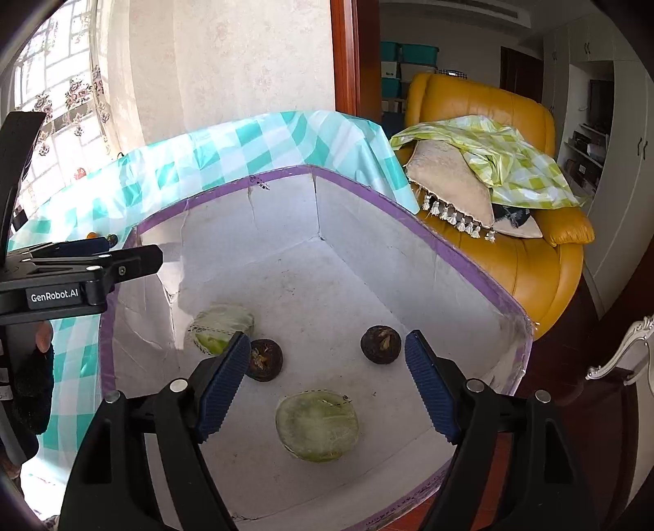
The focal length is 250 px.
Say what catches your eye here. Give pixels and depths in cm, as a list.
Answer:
- green wrapped fruit (316, 427): 15.5 cm
- yellow armchair (531, 261): 61.7 cm

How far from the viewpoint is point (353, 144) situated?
281 mm

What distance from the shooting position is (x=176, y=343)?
242mm

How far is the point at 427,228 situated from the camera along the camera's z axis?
0.183 m

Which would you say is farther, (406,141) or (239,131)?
(406,141)

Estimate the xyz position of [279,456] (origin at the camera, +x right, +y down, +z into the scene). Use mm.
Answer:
(-40, 152, 162)

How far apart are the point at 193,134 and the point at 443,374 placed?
632 mm

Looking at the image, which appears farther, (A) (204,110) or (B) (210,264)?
(A) (204,110)

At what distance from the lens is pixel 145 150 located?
432 mm

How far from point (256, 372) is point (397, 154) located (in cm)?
89.6

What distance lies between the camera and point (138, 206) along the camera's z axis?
1.542ft

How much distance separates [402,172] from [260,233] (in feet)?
0.794

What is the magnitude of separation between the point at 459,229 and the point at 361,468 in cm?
73.8

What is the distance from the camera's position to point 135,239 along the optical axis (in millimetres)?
215

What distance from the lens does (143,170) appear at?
446 millimetres

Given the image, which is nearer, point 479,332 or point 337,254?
point 479,332

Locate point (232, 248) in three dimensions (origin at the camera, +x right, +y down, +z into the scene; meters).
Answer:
(-0.127, -0.029, 0.316)

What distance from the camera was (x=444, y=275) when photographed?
0.581 ft
